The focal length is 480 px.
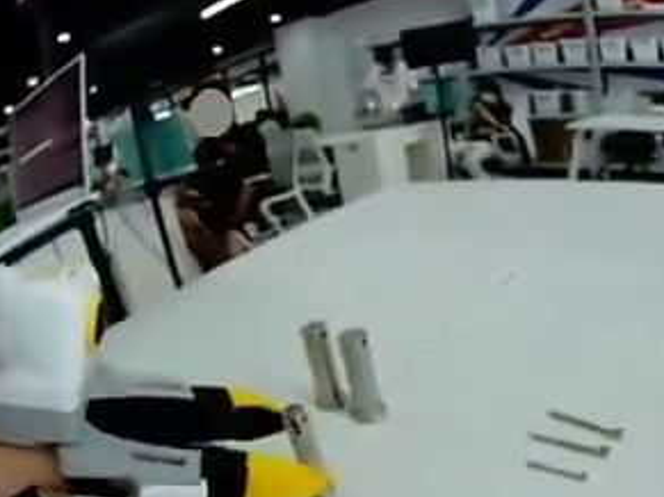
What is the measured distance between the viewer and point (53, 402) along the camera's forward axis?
0.528 ft

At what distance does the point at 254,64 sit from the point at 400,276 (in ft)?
19.566

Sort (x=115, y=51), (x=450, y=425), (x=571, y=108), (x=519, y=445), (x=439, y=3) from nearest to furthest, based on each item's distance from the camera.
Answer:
(x=519, y=445)
(x=450, y=425)
(x=115, y=51)
(x=571, y=108)
(x=439, y=3)

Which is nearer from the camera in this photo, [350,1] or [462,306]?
[462,306]

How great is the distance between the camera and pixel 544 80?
4.796m

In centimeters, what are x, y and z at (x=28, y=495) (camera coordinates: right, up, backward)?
(-14.3, -10.4, -16.8)

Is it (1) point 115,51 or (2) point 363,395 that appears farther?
(1) point 115,51

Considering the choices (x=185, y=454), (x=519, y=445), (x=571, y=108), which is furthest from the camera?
(x=571, y=108)

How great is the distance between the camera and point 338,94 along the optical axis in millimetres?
5947

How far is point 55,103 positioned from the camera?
2.455ft

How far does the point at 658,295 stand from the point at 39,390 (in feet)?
1.670

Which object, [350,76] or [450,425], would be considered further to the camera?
[350,76]

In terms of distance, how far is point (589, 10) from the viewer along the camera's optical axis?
4.232 metres

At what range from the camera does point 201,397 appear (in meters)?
0.249

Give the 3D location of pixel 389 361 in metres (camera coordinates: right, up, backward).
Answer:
(0.048, -0.095, -0.397)

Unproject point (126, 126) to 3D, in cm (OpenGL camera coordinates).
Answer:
(-87.5, 54.7, -190.5)

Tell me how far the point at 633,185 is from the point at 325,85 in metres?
5.426

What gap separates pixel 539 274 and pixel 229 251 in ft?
6.773

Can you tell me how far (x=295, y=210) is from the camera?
270.1 cm

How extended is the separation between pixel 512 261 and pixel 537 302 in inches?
5.01

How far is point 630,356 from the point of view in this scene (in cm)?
32.2

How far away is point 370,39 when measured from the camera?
5847 millimetres

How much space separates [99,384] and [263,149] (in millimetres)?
2421
